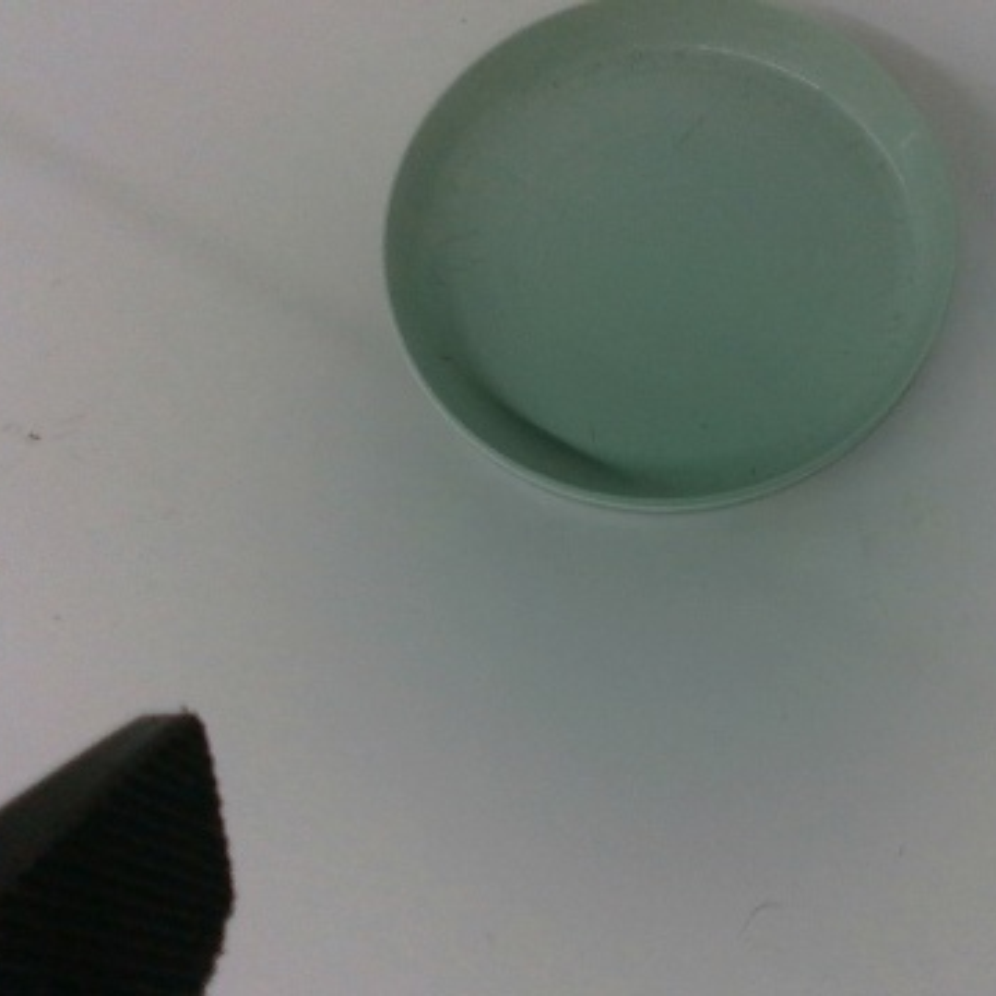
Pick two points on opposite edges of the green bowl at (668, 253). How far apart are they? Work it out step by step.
Actual span ≈ 18.8 cm
Opposite edges: (383, 255), (953, 255)
Apparent span = 953 − 383 = 570 px
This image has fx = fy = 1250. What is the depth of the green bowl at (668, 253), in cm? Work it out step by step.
Distance = focal length × actual span ÷ apparent span = 1250 × 18.8 ÷ 570 = 41.2 cm
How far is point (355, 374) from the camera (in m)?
0.42
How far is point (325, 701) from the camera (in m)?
0.39
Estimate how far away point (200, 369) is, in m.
0.42
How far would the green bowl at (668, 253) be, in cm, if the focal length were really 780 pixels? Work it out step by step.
Distance = focal length × actual span ÷ apparent span = 780 × 18.8 ÷ 570 = 25.7 cm
